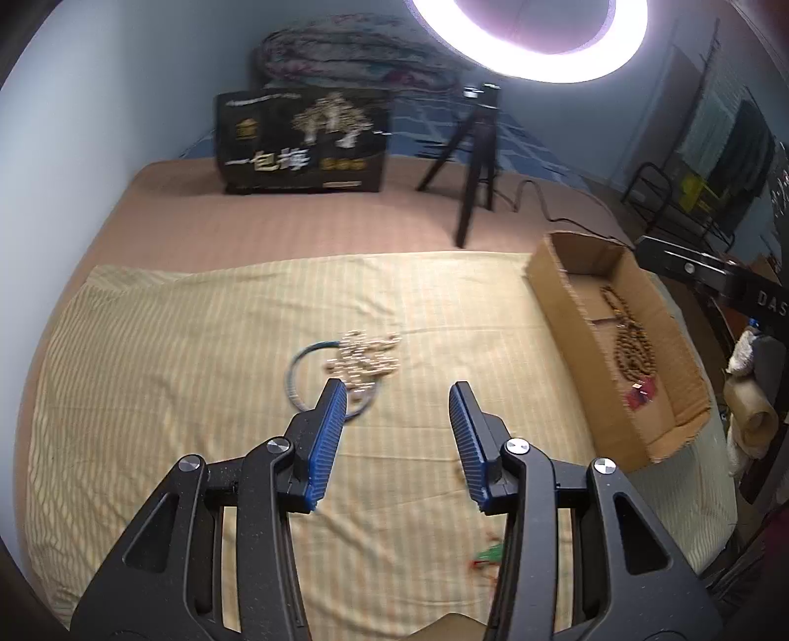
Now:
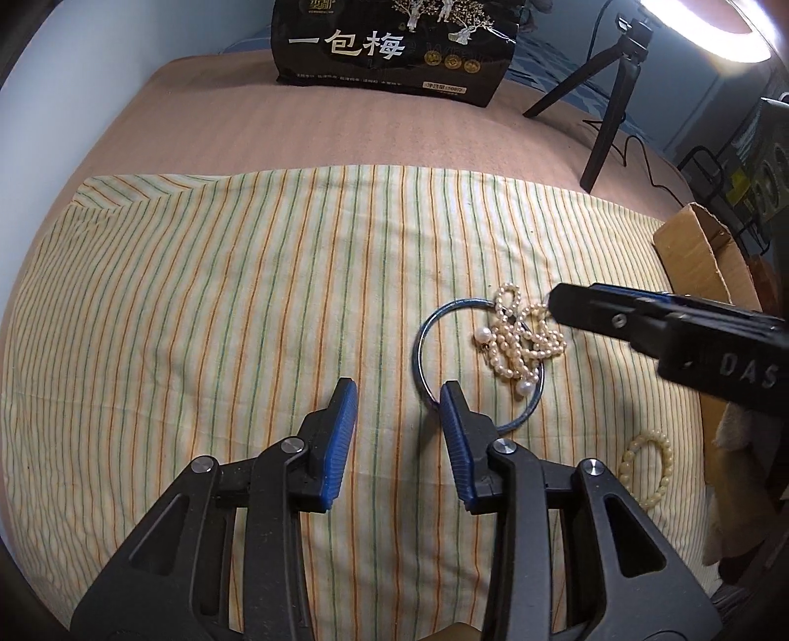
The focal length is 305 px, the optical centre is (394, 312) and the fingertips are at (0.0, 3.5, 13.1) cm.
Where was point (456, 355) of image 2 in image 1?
[313, 376]
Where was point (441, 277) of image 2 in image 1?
[310, 330]
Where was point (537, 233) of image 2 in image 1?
[388, 292]
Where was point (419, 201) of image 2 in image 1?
[301, 283]
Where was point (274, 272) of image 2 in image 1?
[217, 333]
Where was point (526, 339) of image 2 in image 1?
[361, 364]
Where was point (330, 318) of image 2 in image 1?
[244, 358]
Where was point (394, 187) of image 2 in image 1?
[287, 276]
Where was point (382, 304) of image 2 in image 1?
[273, 349]
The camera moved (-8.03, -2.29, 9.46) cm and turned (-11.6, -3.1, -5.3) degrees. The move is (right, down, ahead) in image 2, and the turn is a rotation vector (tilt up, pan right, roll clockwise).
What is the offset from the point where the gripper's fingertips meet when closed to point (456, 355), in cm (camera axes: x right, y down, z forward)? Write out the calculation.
Same point in image 1: (313, 376)
Lens distortion: small
Corrected for the turn = (313, 376) rotated by (11.6, 3.1, 5.3) degrees = (329, 306)
Disparity in x = 329 - 456 = -127 px
Pixels from centre = 329 - 394 = -65 px
Depth = (focal length × move right - pixels from centre × move ahead) / disparity = (305 × (-8.03) - (-65) × 9.46) / (-127) = (-2449.15 - (-614.9)) / (-127) = -1834.25 / (-127) = 14.4 cm
Right of the camera = (x - centre x) × depth / focal length = (456 - 394) × 14.4 / 305 = 2.9 cm
Down from the camera = (y - centre y) × depth / focal length = (355 - 312) × 14.4 / 305 = 2.0 cm
From the fingertips = (right, down, depth) - fingertips = (2.9, 2.0, 14.4) - (0.0, 3.5, 13.1) = (2.9, -1.5, 1.3) cm
Between the fingers? no
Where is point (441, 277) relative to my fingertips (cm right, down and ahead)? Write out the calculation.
Same point in image 1: (310, 330)
Lens distortion: small
Corrected for the turn = (310, 330) rotated by (11.6, 3.1, 5.3) degrees = (328, 261)
Disparity in x = 328 - 441 = -113 px
Pixels from centre = 328 - 394 = -66 px
Depth = (focal length × move right - pixels from centre × move ahead) / disparity = (305 × (-8.03) - (-66) × 9.46) / (-113) = (-2449.15 - (-624.36)) / (-113) = -1824.79 / (-113) = 16.1 cm
Right of the camera = (x - centre x) × depth / focal length = (441 - 394) × 16.1 / 305 = 2.5 cm
Down from the camera = (y - centre y) × depth / focal length = (277 - 312) × 16.1 / 305 = -1.8 cm
From the fingertips = (right, down, depth) - fingertips = (2.5, -1.8, 16.1) - (0.0, 3.5, 13.1) = (2.5, -5.3, 3.0) cm
Between the fingers? no
